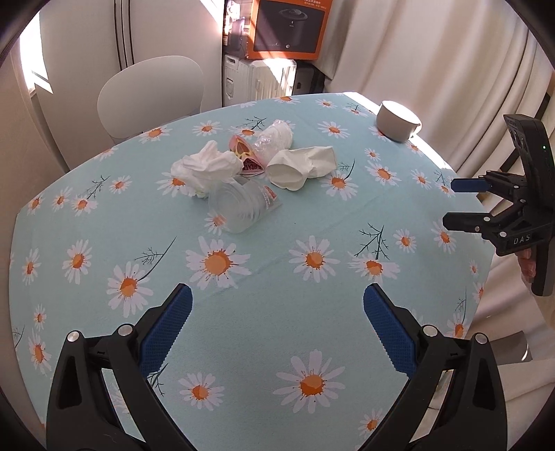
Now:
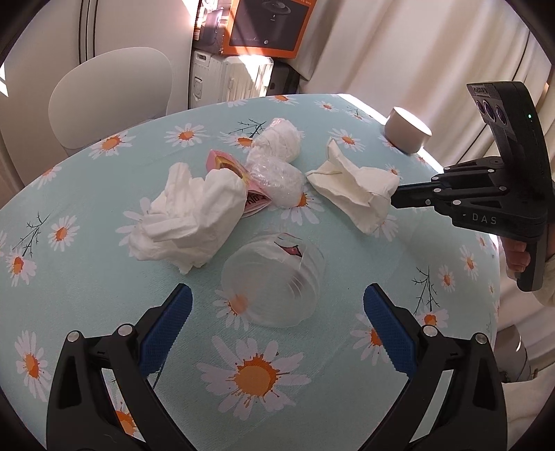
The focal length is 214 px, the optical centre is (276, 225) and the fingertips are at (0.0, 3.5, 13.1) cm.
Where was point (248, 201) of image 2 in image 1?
[245, 167]
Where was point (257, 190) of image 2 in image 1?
[255, 162]
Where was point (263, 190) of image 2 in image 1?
[259, 163]
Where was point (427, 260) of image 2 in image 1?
[383, 220]
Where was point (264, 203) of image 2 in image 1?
[259, 171]
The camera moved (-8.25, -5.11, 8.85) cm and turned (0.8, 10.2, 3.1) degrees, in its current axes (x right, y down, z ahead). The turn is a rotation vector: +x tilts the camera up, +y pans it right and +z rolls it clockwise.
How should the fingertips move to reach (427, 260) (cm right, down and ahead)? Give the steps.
Match in image 1: (383, 220)
Lens distortion: too large to triangulate
Depth ≈ 20.9 cm
Right of the camera ≈ 18.2 cm
Down from the camera ≈ 4.2 cm
From the fingertips = (right, down, depth) - fingertips = (18.2, 4.2, 20.9) - (0.0, 3.5, 13.1) = (18.2, 0.7, 7.8) cm
Is that point where the fingertips would close? no
